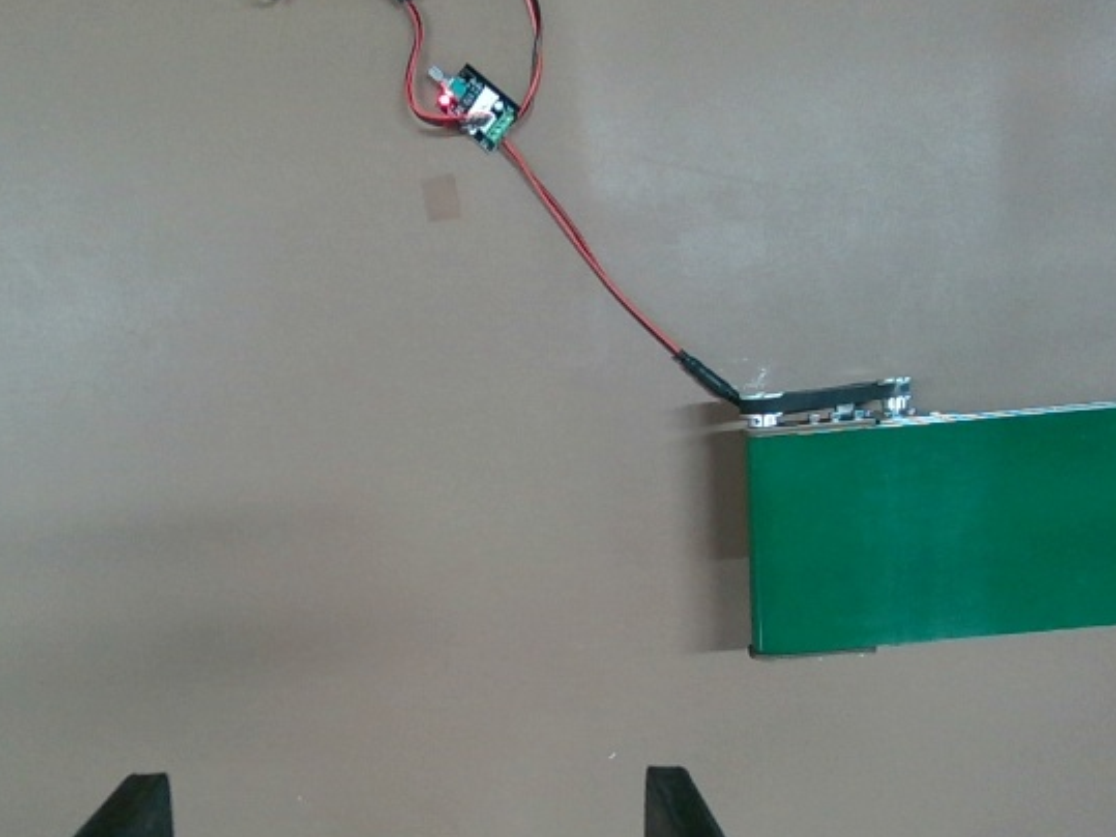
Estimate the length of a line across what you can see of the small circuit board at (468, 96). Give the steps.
True size ≈ 5.2 cm
Edges: (448, 77), (505, 131)
Size in pixels = √((505 - 448)² + (131 - 77)²) = 79 px
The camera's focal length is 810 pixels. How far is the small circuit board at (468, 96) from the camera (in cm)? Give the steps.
Distance from the camera = focal length × true size / size in pixels = 810 × 5.2 / 79 = 53.3 cm
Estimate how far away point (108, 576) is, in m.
0.60
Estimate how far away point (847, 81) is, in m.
0.54
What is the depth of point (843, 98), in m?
0.54
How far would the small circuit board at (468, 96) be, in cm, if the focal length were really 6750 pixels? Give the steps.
Distance from the camera = focal length × true size / size in pixels = 6750 × 5.2 / 79 = 444.3 cm
